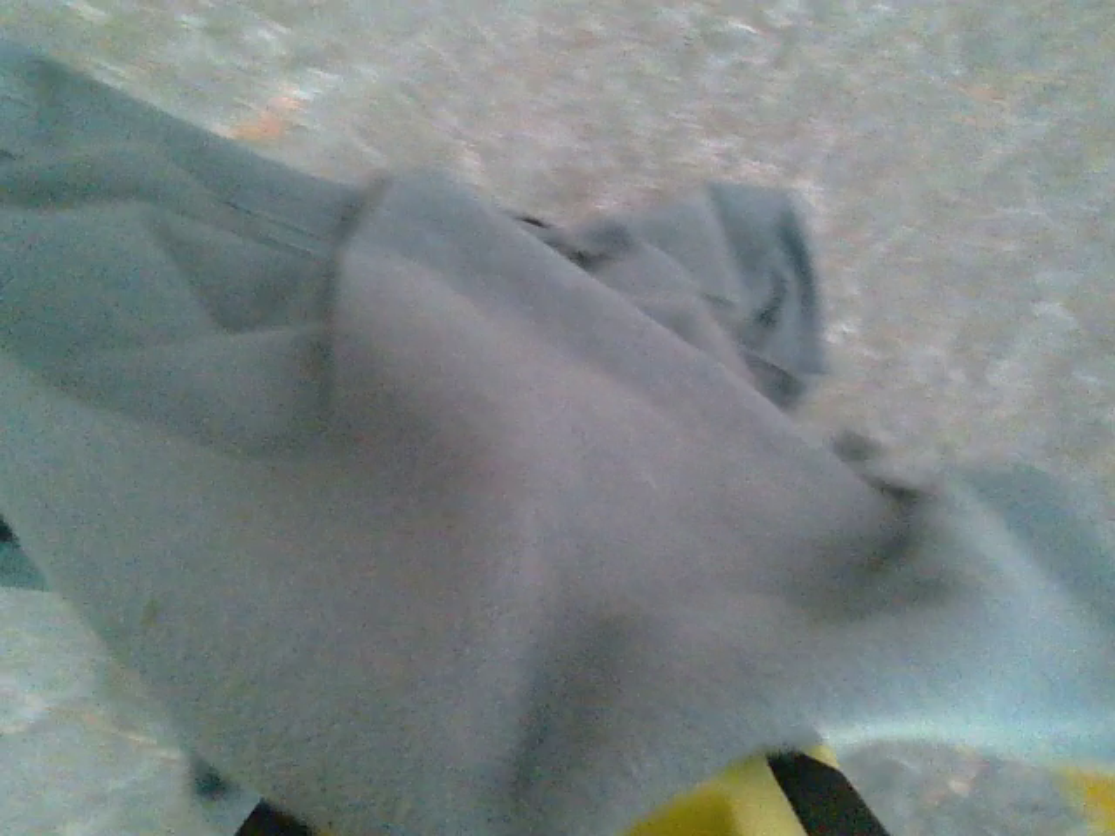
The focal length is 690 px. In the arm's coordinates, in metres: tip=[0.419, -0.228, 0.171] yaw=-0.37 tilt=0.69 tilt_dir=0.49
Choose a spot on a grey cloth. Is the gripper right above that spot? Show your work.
Grey cloth: pixel (427, 486)
Going straight down, the gripper lands at: (347, 544)
Gap right in the image ~ 0.010 m
Gap up in the image ~ 0.022 m
Image right, in the arm's axes = (cos(yaw), sin(yaw)) = (cos(-0.37), sin(-0.37)) = (0.932, -0.362)
Image up, in the arm's axes = (-sin(yaw), cos(yaw)) = (0.362, 0.932)
Move = gap right * image right + gap up * image up = 0.010 * (0.932, -0.362) + 0.022 * (0.362, 0.932) = (0.017, 0.017) m
New position = tip + move = (0.419, -0.228) + (0.017, 0.017) = (0.436, -0.211) m
Length of the move = sqrt(0.017**2 + 0.017**2) = 0.024 m
Lined up (within 0.02 m)? 0.024 >= 0.02, so no
